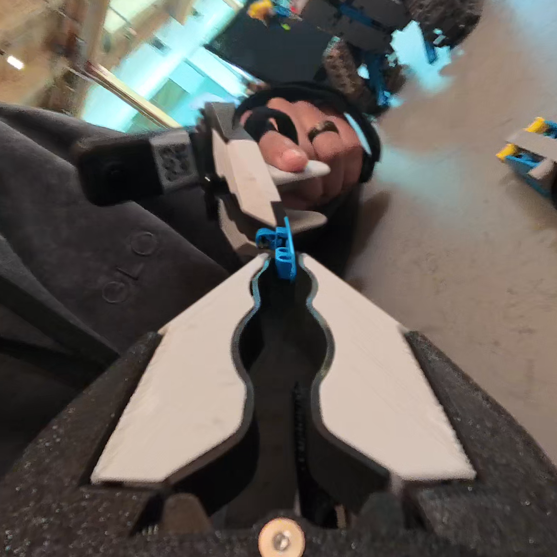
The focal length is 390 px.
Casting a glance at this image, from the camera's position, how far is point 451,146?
0.28 meters

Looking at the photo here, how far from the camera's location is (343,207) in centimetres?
38.6

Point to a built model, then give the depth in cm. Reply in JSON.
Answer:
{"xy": [364, 1], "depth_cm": 38.4}

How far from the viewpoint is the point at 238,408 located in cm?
7.4

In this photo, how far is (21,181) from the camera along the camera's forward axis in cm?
34.2

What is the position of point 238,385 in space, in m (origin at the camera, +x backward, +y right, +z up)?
(-0.079, -0.008, -0.022)

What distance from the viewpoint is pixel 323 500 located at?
184 mm

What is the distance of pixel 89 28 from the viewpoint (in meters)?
5.21

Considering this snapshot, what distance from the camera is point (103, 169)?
26.2cm

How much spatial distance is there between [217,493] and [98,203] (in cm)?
24.6

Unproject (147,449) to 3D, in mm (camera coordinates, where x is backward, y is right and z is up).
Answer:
(-67, -23, -30)

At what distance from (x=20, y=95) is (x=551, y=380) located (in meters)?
6.29

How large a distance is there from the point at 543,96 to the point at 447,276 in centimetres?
12.2

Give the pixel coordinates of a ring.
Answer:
(322, 128)

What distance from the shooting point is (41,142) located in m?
0.38

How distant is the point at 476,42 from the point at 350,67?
5.45 inches
